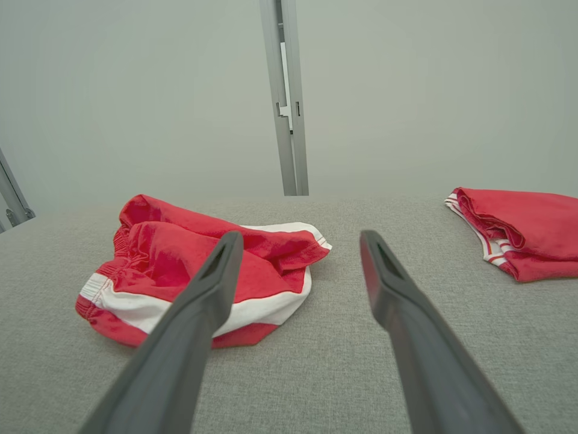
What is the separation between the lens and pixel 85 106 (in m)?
0.876

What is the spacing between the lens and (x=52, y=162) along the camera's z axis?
0.994m

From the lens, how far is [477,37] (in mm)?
625

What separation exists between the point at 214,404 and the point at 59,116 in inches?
41.73

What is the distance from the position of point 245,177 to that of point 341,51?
1.377ft

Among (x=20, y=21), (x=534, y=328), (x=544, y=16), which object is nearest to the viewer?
(x=534, y=328)

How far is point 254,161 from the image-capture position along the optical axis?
0.861 meters

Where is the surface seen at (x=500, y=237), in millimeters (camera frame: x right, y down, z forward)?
(238, 23, 328)

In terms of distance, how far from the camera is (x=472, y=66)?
2.138 feet

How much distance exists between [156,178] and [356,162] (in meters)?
0.623

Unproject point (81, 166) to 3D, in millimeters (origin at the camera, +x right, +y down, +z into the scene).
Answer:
(-690, -169, 978)

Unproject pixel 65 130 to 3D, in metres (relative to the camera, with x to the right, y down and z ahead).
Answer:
(-0.708, -0.275, 0.927)

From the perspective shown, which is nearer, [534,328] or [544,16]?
[534,328]

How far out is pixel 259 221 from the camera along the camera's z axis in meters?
0.440

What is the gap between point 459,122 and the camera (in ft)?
2.323

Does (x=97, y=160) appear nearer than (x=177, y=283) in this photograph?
No

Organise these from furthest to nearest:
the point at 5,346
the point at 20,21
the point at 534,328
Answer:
the point at 20,21 > the point at 5,346 > the point at 534,328

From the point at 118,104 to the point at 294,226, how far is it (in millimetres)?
796

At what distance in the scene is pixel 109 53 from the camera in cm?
79.4

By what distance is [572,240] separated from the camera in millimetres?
293

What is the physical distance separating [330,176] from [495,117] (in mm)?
418

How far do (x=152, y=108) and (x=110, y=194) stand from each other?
361mm

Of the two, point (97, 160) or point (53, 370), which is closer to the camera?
point (53, 370)
